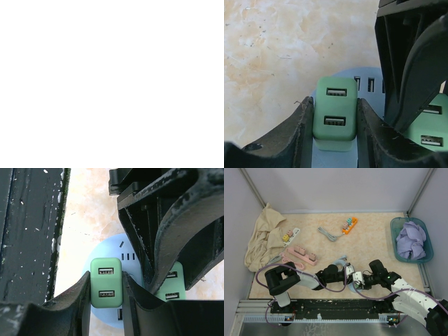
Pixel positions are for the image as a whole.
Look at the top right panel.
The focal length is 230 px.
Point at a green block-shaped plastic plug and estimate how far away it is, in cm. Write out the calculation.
Pixel: (335, 117)
Edge pixels: (333, 150), (337, 77)
Span in pixels = sqrt((337 - 333)^2 + (150 - 77)^2) = 73 px
Physical span: about 4.4 cm
Depth = focal length * physical span / span in pixels = 230 * 4.4 / 73 = 13.9 cm
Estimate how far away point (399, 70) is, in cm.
12.3
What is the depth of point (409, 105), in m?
0.108
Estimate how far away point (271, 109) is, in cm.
21.1
